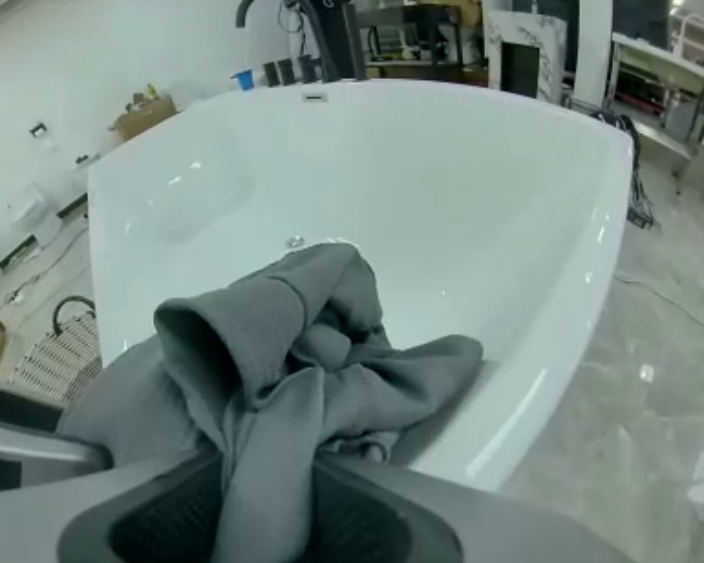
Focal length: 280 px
Measure the straight-line distance from the point at (6, 340) to the point at (231, 172).
A) 1.887 meters
B) 0.621 meters
C) 1.082 meters
D) 3.288 meters
A
Tell me how far into the scene the point at (64, 470) sits, measured from the camera.
A) 0.055 meters
B) 0.027 meters
A
The point at (277, 170) is how far from the point at (64, 470)?
A) 1.126 meters
B) 0.233 meters
C) 0.106 meters
D) 0.513 meters
A
If you measured from the camera, would the point at (277, 170) or the point at (79, 194) be closer?
A) the point at (277, 170)
B) the point at (79, 194)
A
